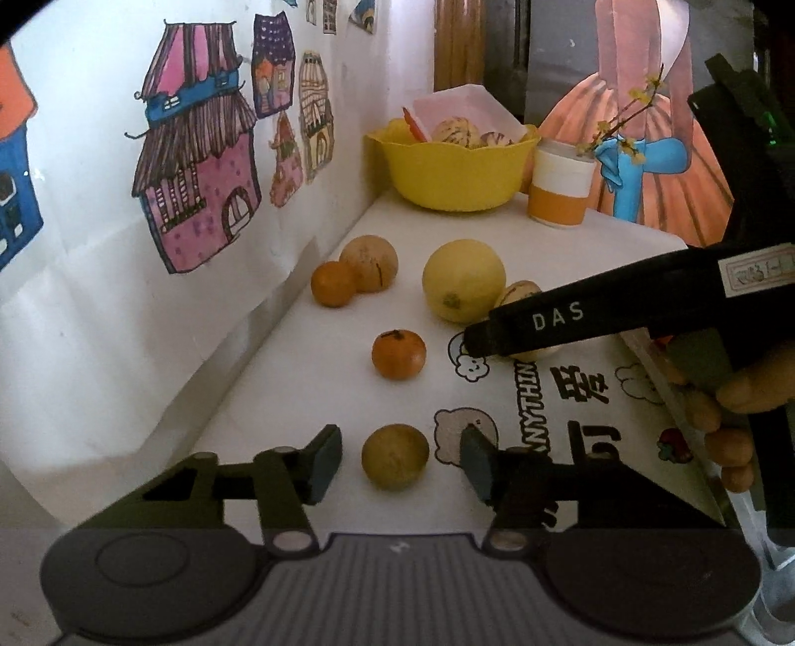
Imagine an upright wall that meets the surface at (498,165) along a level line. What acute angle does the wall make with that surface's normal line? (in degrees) 68
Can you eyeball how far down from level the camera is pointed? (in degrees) 36
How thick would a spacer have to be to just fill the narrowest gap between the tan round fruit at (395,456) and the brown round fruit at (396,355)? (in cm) 5.1
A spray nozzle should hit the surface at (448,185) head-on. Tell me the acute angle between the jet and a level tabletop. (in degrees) 25
